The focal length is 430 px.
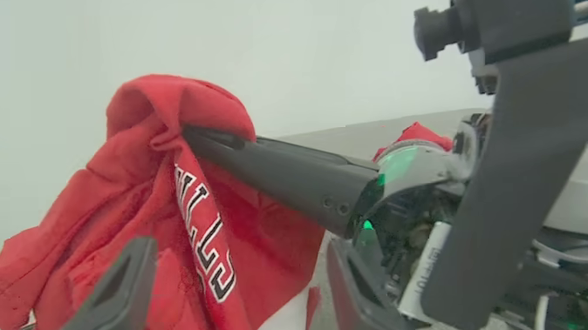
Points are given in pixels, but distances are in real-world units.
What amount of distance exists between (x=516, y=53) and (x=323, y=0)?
0.737 m

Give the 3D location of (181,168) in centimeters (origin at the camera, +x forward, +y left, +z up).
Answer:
(18.4, 4.9, -0.1)

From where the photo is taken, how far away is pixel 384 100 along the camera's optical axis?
1137 millimetres

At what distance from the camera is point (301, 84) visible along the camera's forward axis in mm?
893

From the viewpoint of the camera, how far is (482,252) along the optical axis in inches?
5.98

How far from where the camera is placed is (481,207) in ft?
0.495

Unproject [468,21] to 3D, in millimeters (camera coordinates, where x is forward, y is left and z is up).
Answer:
(165, -59, 49)

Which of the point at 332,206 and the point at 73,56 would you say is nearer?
the point at 332,206

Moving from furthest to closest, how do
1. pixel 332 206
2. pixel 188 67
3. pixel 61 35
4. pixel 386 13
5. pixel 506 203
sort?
pixel 386 13 → pixel 188 67 → pixel 61 35 → pixel 332 206 → pixel 506 203

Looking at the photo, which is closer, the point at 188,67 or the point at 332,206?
the point at 332,206

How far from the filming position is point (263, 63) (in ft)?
2.616

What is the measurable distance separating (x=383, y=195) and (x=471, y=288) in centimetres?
5.2

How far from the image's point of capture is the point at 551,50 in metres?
0.150

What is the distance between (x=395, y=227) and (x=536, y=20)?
0.086 meters

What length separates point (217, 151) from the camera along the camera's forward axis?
0.193 meters

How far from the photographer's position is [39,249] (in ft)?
0.633

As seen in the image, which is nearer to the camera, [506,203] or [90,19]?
[506,203]

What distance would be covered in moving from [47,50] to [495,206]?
54.8cm

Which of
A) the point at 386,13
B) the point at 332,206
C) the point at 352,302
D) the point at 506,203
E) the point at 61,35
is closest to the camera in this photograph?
the point at 352,302

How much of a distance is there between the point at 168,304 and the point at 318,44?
0.789 m

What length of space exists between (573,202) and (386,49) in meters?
0.935

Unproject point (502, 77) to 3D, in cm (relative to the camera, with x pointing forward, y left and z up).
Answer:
(15.3, -6.7, 2.7)

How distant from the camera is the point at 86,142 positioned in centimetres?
59.4
